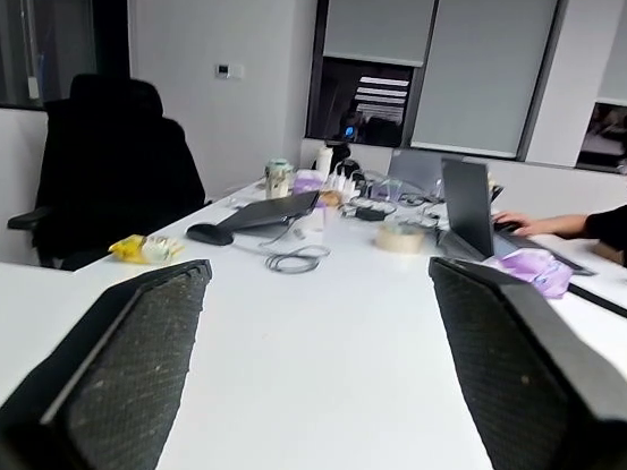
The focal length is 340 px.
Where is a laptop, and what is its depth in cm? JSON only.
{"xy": [473, 239], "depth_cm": 89.0}
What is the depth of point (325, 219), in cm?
104.4
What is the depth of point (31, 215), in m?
1.08
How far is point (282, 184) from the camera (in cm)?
108.0
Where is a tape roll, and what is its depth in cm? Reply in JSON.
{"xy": [400, 237], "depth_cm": 79.0}
